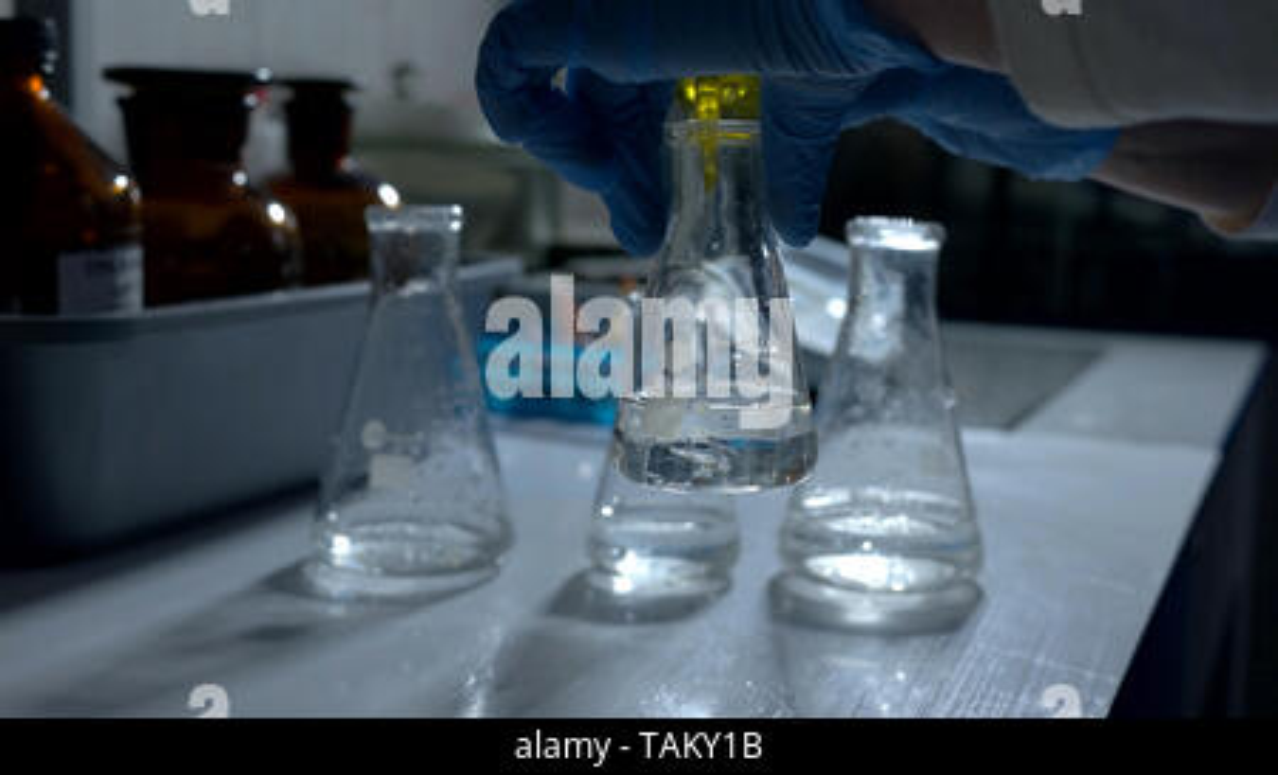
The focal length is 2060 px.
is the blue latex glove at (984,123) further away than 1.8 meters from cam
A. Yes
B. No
B. No
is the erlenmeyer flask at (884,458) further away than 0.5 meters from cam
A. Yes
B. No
A. Yes
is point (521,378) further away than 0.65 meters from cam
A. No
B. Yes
B. Yes
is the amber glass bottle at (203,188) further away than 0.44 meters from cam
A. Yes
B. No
A. Yes
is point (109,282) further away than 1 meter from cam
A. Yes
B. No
B. No
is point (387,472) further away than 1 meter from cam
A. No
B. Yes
A. No
